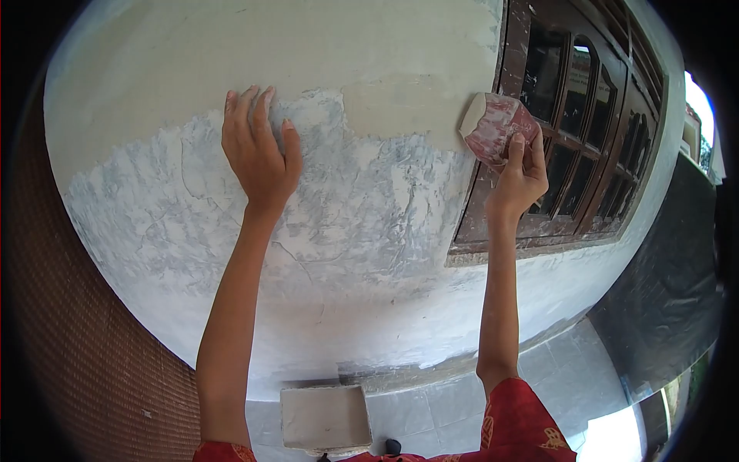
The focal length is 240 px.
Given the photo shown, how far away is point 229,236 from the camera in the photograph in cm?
34.3

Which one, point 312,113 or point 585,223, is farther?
point 585,223

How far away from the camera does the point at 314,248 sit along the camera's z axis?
386 mm

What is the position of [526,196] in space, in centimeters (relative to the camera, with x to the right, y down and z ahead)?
(19.3, -5.0, 24.1)

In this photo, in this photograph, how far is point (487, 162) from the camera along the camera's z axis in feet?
0.940

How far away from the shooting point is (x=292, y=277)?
0.422m

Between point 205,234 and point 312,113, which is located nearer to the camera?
point 312,113

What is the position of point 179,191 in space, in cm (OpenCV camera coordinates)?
(-28.7, -6.9, 26.8)

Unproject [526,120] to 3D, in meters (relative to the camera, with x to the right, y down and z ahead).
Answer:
(0.205, -0.152, 0.229)

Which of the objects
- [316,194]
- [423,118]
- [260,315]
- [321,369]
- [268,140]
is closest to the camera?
[268,140]

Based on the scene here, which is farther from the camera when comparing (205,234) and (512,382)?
(205,234)

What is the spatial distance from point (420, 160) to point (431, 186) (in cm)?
5.0

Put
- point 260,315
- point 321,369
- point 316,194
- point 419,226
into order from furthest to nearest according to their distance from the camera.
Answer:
1. point 321,369
2. point 260,315
3. point 419,226
4. point 316,194

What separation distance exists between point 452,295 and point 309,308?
34.6 centimetres

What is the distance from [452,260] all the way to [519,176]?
283mm

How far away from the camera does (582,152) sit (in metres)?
0.375

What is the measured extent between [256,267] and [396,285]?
0.985ft

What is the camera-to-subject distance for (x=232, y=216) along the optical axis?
31.8cm

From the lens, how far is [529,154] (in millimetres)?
250

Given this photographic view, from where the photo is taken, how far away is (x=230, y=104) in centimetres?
19.6

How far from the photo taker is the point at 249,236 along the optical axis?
0.250 metres

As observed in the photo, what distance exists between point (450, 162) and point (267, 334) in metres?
0.607

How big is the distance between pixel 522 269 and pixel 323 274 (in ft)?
1.724
